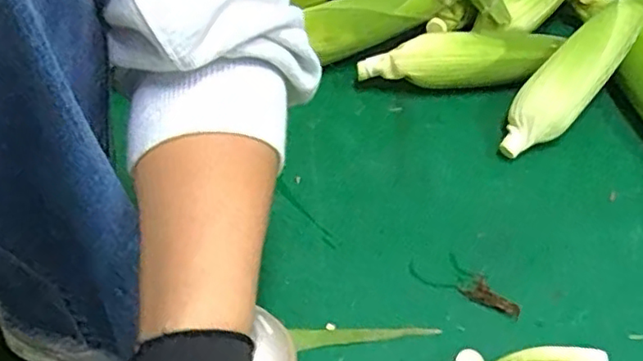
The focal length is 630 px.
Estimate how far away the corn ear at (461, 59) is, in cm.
72.3
